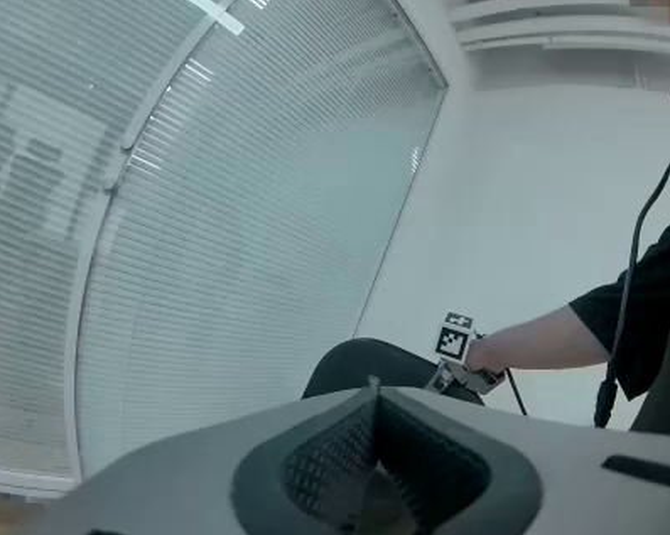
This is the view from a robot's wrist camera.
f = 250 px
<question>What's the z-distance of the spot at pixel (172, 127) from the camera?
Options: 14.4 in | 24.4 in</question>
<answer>24.4 in</answer>
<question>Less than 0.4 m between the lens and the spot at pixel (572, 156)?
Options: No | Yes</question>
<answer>No</answer>
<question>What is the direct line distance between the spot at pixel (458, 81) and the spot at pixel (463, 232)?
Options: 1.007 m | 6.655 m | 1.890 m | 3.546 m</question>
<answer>1.007 m</answer>
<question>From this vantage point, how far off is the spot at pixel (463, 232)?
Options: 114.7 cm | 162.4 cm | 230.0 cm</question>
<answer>114.7 cm</answer>
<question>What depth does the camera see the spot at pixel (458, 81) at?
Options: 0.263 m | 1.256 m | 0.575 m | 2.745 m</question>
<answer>1.256 m</answer>
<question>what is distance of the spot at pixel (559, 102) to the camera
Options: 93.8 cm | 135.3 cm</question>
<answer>93.8 cm</answer>
